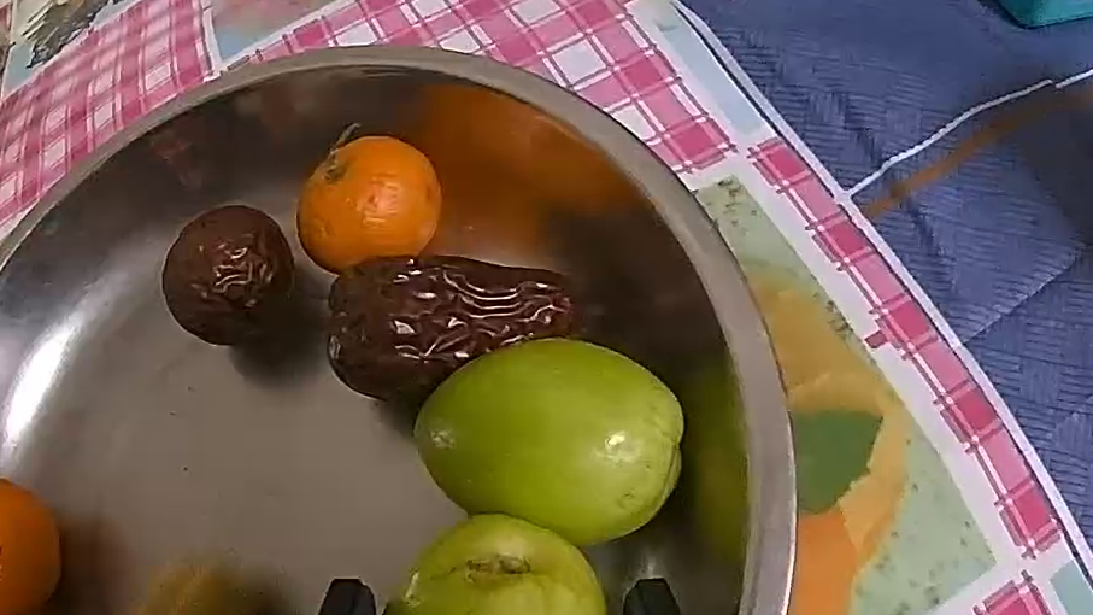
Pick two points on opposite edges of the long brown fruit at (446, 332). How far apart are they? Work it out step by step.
Physical size ≈ 5.5 cm
Edge pixels: (327, 332), (580, 332)
Size in the image = 580 − 327 = 253 px
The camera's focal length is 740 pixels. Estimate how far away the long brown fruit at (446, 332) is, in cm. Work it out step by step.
Depth = focal length × physical size / size in the image = 740 × 5.5 / 253 = 16.1 cm
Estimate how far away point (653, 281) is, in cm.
14.6
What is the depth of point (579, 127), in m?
0.152
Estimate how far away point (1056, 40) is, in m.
0.168
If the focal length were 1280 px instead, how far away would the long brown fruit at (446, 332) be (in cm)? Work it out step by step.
Depth = focal length × physical size / size in the image = 1280 × 5.5 / 253 = 27.8 cm
